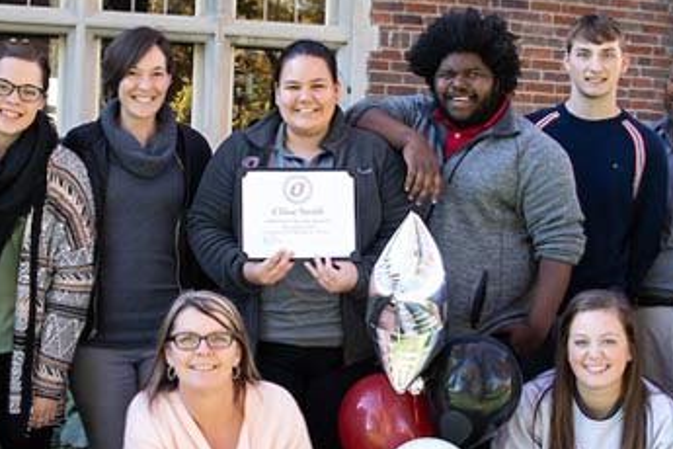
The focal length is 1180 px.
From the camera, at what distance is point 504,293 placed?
374cm

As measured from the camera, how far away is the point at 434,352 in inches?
132

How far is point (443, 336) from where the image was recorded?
342 cm

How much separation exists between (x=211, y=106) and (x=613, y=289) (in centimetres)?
387

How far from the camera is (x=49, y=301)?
3.53m

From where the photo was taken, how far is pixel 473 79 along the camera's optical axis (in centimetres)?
369

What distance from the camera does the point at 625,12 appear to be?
7766 mm

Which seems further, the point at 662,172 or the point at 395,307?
the point at 662,172

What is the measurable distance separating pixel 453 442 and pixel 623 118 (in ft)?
4.65

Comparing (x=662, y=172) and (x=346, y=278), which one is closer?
(x=346, y=278)

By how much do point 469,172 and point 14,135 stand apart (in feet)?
4.57

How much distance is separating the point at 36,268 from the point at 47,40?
13.1 ft

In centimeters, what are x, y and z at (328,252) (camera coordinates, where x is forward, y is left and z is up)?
(351, 2, -8)

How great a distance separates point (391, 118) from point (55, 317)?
4.00ft

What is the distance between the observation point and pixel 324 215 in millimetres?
3518

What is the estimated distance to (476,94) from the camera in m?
3.71

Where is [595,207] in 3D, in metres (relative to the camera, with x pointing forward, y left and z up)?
(4.00, -0.87, 0.05)

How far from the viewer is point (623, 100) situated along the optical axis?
7775mm

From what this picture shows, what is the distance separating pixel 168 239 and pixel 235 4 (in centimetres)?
391

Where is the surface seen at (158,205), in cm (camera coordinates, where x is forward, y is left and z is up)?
(366, 56, 6)
